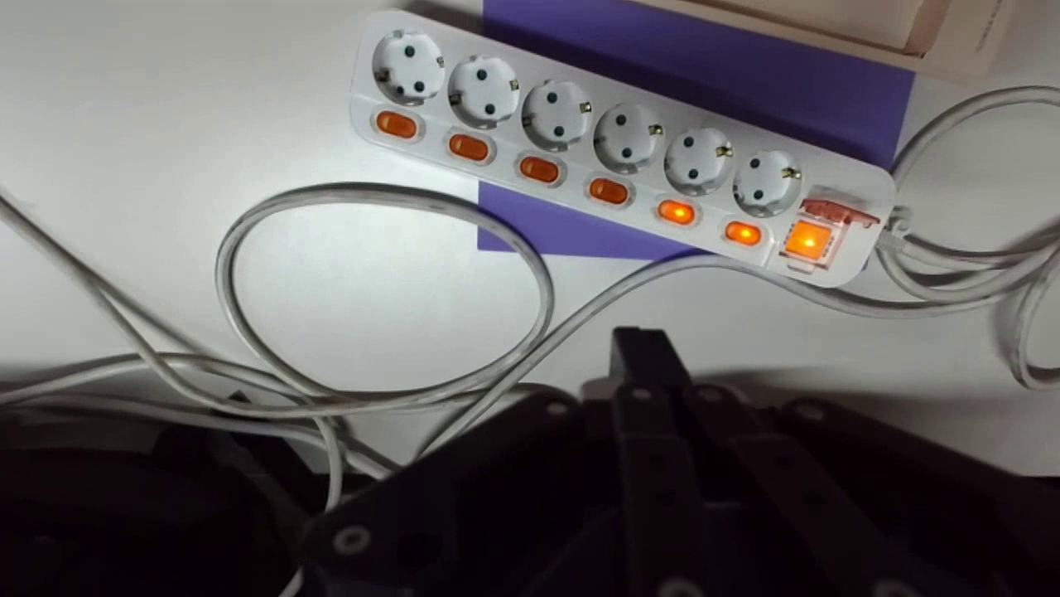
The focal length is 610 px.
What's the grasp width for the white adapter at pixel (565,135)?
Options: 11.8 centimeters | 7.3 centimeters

7.3 centimeters

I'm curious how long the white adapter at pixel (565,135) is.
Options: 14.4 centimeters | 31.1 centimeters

31.1 centimeters

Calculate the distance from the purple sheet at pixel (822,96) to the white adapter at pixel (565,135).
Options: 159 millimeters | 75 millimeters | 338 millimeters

159 millimeters

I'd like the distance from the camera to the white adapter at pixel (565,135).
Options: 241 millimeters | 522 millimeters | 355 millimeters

355 millimeters

